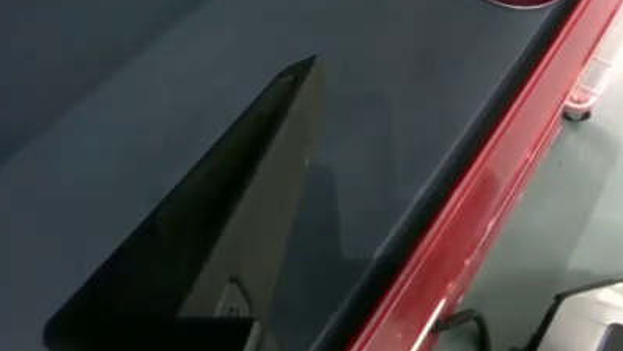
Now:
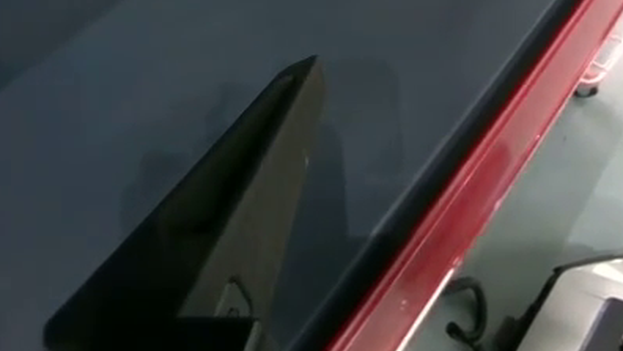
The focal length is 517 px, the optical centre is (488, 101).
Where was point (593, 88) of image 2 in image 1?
[586, 113]
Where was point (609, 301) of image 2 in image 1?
[612, 327]
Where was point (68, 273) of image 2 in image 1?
hidden
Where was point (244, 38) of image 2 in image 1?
[232, 100]
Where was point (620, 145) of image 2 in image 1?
[616, 168]
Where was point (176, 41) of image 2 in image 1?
[168, 107]
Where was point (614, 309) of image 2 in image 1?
[617, 334]
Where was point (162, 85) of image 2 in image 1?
[156, 150]
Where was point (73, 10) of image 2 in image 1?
[71, 82]
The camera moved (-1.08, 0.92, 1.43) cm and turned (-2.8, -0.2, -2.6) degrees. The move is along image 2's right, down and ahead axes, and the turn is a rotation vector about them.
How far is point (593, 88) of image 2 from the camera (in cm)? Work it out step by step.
Same point in image 1: (586, 113)
Lens distortion: small
With the camera's turn undone = (586, 113) rotated by (2.8, 0.2, 2.6) degrees = (588, 92)
Parallax in x = 588 - 593 = -5 px, too small to triangulate
Depth ~ 134.1 cm
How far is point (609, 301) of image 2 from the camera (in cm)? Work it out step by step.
Same point in image 1: (612, 327)
Lens distortion: small
With the camera's turn undone = (612, 327) rotated by (2.8, 0.2, 2.6) degrees = (602, 303)
Parallax in x = 602 - 609 = -7 px, too small to triangulate
Depth ~ 95.5 cm
